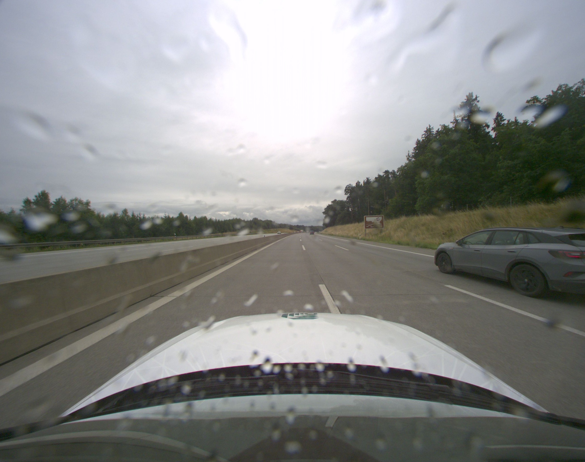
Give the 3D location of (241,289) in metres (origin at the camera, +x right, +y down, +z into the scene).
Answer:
(-1.42, 1.54, 5.65)

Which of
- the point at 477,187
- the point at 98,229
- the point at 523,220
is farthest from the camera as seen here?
the point at 98,229

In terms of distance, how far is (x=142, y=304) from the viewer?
4590 mm

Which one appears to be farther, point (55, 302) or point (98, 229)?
point (98, 229)

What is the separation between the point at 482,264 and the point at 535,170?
24.2 m

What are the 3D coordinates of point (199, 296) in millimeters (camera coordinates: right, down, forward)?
(-2285, 1544, 5164)

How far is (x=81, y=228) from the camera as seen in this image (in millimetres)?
52015

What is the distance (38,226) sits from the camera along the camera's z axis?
152ft

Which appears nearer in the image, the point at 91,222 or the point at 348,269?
the point at 348,269

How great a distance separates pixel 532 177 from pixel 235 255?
28833 millimetres

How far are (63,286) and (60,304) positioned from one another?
263 mm

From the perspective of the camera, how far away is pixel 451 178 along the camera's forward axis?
3622 cm

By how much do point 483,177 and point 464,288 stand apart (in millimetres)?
43366

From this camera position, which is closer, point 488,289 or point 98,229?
point 488,289

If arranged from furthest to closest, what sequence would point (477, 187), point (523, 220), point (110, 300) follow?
point (477, 187) → point (523, 220) → point (110, 300)

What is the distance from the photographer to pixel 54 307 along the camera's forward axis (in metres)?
3.23

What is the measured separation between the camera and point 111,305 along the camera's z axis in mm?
4102

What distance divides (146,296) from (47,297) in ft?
6.58

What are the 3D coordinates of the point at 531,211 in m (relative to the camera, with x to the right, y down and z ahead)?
(18.50, -1.44, 17.24)

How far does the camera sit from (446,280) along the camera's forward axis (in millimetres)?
6613

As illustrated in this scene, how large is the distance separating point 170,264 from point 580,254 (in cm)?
922

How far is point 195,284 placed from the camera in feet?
20.8

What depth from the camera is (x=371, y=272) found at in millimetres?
8020
